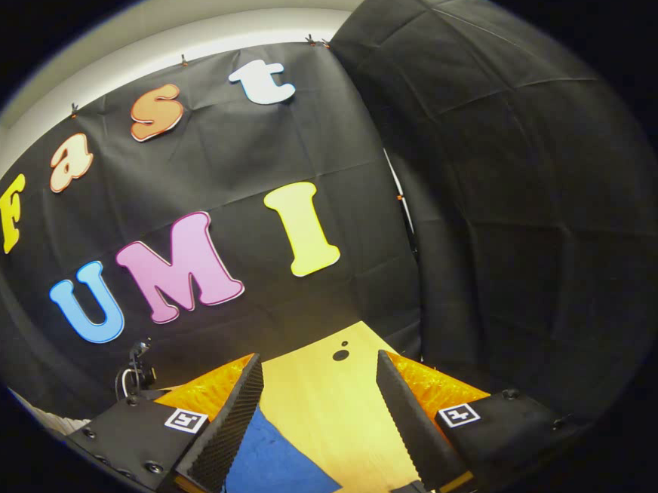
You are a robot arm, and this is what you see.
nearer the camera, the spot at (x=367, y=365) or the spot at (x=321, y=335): the spot at (x=367, y=365)
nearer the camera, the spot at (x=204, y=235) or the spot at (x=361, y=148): the spot at (x=204, y=235)
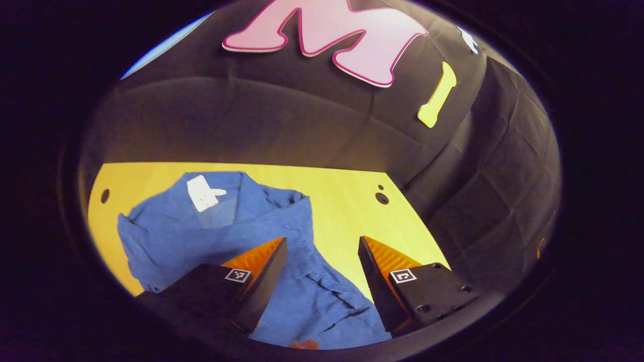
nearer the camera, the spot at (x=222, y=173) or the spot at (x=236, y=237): the spot at (x=236, y=237)
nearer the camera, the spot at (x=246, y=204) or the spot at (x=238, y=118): the spot at (x=238, y=118)
